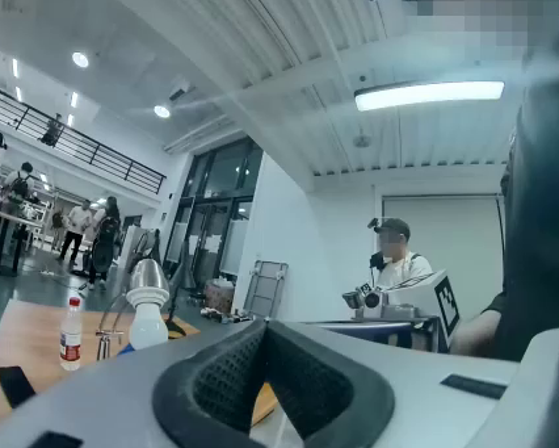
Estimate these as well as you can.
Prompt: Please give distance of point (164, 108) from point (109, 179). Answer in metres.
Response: approx 2.31 m

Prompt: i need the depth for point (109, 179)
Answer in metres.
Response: That's 4.02 m.

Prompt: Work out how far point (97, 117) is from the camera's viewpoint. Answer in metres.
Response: I'd estimate 3.48 m.

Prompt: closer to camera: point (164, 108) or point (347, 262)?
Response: Point (347, 262) is closer.

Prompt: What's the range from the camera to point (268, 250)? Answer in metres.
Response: That's 3.35 m.

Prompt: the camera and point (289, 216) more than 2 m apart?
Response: yep

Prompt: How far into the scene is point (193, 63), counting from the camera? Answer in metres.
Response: The depth is 1.28 m.

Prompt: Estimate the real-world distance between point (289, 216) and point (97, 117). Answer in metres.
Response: Straight line: 5.35 m.

